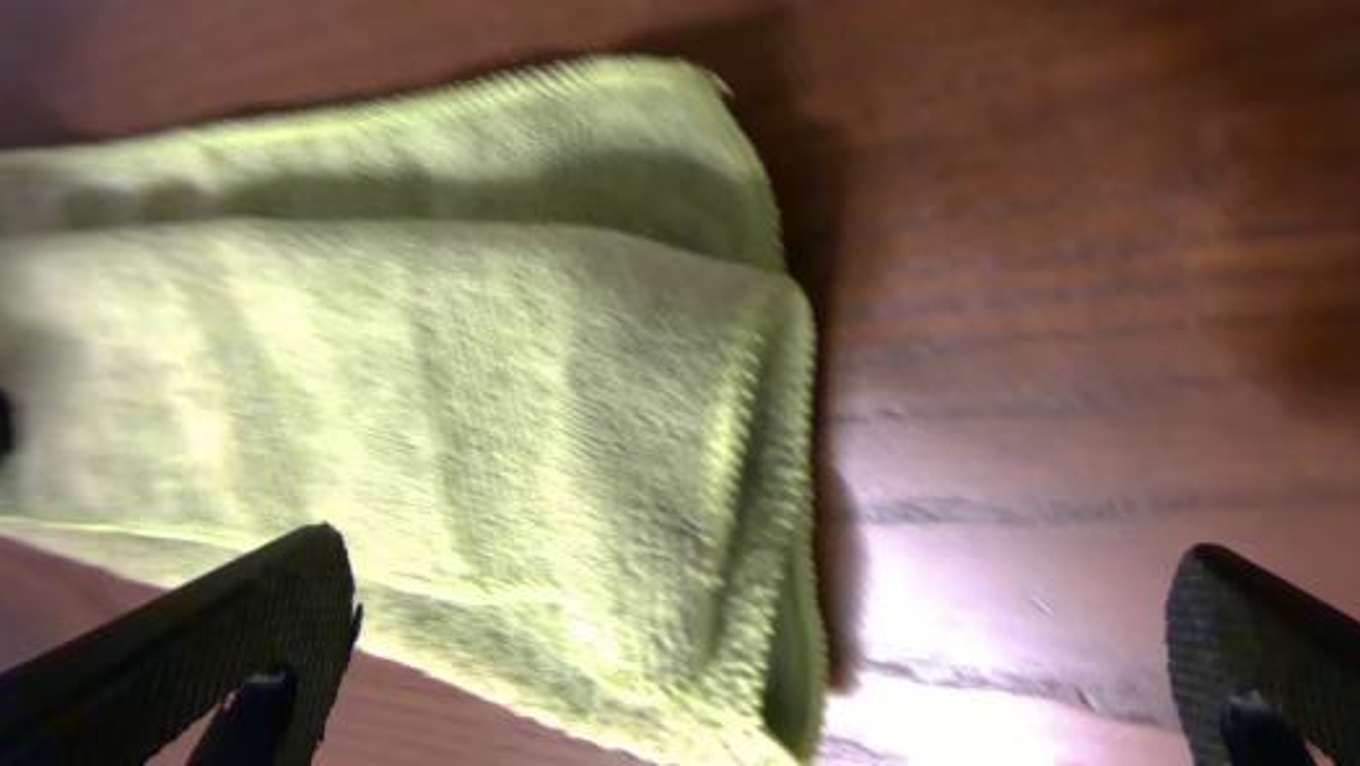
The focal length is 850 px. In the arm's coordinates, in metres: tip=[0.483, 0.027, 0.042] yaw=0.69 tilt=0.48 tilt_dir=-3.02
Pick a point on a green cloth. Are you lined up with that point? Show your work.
Green cloth: pixel (413, 320)
Spot straight below the gripper: (880, 454)
Gap right in the image ~ -0.087 m
Gap up in the image ~ 0.019 m
Image right, in the arm's axes = (cos(yaw), sin(yaw)) = (cos(0.69), sin(0.69)) = (0.771, 0.637)
Image up, in the arm's axes = (-sin(yaw), cos(yaw)) = (-0.637, 0.771)
Move = gap right * image right + gap up * image up = -0.087 * (0.771, 0.637) + 0.019 * (-0.637, 0.771) = (-0.079, -0.041) m
Target = tip + move = (0.483, 0.027) + (-0.079, -0.041) = (0.404, -0.014) m
Length of the move = sqrt((-0.079)**2 + (-0.041)**2) = 0.089 m
Lined up (within 0.02 m)? 0.089 >= 0.02, so no
